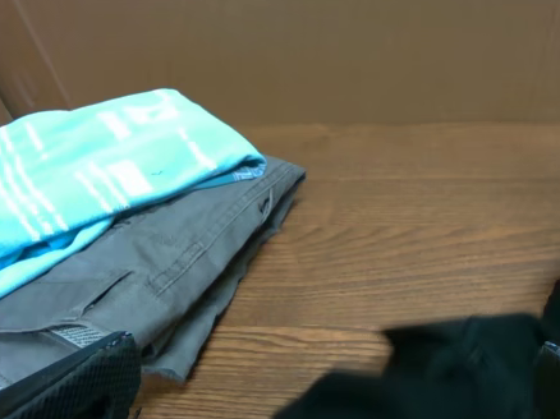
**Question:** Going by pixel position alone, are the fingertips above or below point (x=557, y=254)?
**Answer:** below

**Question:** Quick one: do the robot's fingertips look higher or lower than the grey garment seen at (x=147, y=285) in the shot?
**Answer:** lower

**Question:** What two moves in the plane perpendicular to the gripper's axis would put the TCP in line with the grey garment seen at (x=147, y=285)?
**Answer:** left: 4 in, down: 3 in

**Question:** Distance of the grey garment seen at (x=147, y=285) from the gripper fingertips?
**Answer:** 7 in

